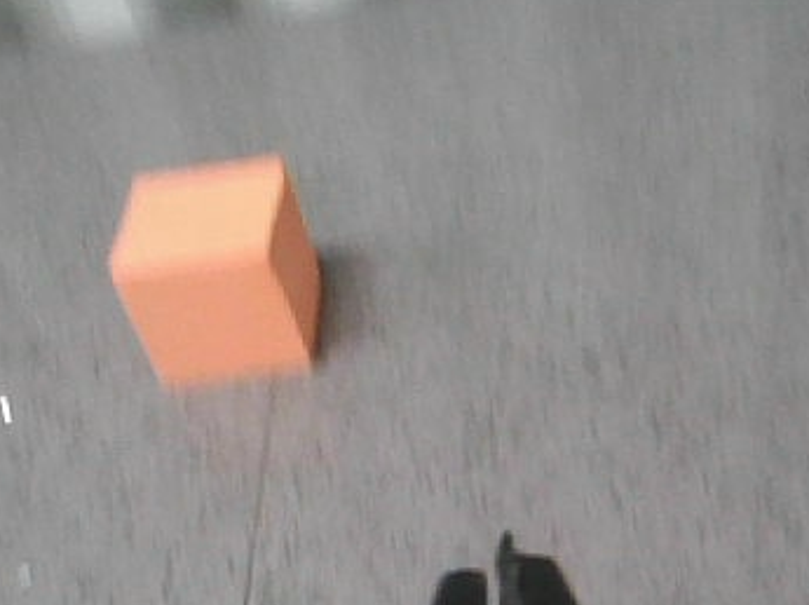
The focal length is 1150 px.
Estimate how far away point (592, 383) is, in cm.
42.7
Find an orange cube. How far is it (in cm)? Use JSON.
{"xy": [214, 268], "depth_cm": 41.9}
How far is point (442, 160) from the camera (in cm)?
55.0
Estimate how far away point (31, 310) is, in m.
0.508
